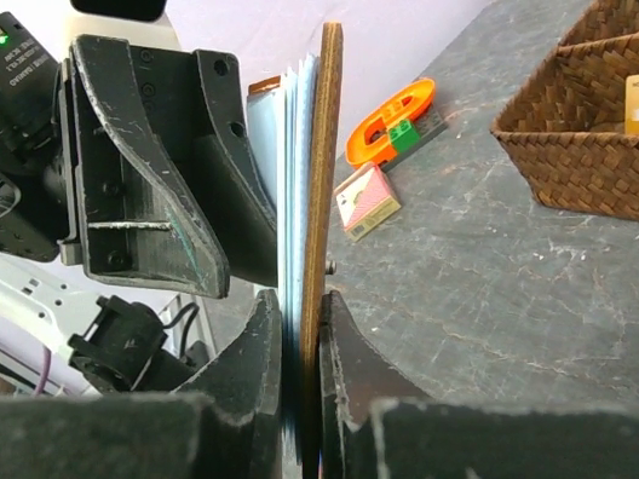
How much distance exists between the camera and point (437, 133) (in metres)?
0.626

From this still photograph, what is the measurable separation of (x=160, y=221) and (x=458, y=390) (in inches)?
9.74

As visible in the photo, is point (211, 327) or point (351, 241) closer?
point (351, 241)

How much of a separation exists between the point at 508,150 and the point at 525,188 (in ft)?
0.236

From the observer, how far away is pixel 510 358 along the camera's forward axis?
1.127 feet

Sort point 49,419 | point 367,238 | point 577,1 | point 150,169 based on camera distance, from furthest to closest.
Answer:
point 577,1, point 367,238, point 150,169, point 49,419

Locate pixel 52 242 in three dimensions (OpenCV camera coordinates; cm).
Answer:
(-16.6, 0.2, 32.2)

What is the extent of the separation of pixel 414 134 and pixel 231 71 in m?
0.418

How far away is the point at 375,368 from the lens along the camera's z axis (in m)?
0.090

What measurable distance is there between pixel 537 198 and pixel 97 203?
1.109ft

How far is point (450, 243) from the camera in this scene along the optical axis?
0.467m

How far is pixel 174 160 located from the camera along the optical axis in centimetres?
22.9

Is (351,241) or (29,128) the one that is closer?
(29,128)

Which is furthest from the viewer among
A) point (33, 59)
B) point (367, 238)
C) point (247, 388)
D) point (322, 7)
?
point (322, 7)

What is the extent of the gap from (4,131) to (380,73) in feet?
2.222

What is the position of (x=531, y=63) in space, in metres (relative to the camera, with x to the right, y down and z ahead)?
(0.237, -0.196, 0.586)

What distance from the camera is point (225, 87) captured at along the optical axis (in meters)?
0.236

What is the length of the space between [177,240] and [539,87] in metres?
0.336

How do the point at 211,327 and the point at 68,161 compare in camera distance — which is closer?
the point at 68,161

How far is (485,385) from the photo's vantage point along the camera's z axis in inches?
13.45

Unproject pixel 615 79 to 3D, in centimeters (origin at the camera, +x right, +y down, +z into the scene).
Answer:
(21.9, -11.9, 38.9)

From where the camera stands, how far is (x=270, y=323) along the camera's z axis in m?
0.114

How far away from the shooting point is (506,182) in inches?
18.63
